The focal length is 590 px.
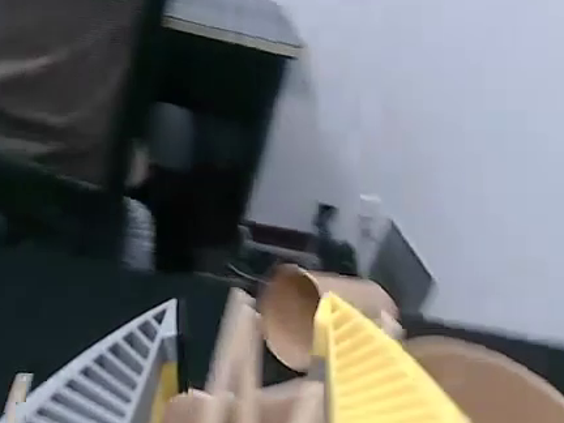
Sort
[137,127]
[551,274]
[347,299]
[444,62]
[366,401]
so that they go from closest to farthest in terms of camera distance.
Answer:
[366,401]
[347,299]
[137,127]
[551,274]
[444,62]

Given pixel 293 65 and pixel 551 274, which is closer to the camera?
pixel 551 274

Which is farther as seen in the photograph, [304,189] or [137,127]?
[304,189]

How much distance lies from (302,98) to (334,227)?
351 millimetres

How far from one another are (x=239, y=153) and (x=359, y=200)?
330 millimetres

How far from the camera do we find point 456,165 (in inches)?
46.25

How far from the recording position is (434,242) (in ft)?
3.968

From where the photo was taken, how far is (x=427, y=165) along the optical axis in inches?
49.74

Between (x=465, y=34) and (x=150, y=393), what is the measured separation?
3.972 ft

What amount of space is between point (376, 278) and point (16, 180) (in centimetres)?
89.8

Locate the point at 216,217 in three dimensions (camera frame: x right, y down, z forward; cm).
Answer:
(-18.3, 1.6, 164.3)

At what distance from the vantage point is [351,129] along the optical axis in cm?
153.8

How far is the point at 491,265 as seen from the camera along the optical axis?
1045 mm

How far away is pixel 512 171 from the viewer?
40.42 inches

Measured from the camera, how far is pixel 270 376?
0.439 meters

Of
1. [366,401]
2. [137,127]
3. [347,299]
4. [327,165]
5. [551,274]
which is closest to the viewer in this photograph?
[366,401]

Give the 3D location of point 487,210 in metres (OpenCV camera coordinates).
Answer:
(0.353, -0.001, 1.074)

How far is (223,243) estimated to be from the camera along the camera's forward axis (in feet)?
5.355

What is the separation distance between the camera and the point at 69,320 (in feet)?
1.386

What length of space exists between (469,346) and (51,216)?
20.07 inches

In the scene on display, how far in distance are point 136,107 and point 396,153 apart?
820 millimetres

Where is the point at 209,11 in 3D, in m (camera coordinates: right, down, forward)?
(-0.170, -0.470, 1.380)

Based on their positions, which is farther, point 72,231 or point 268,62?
point 268,62
